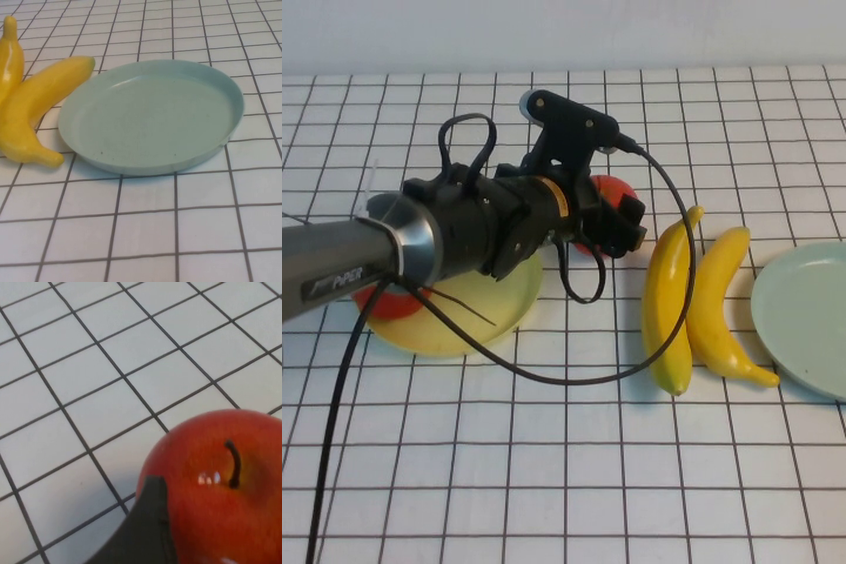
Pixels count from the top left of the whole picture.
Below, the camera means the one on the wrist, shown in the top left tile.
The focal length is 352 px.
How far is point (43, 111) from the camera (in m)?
0.37
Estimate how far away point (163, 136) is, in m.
0.35
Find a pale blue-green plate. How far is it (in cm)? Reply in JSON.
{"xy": [151, 114], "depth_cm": 37.4}
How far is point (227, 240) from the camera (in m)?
0.26
